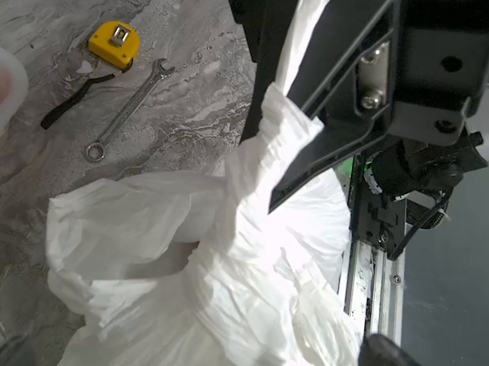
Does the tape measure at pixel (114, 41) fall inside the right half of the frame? No
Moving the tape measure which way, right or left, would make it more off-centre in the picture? Left
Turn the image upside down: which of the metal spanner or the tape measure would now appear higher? The metal spanner
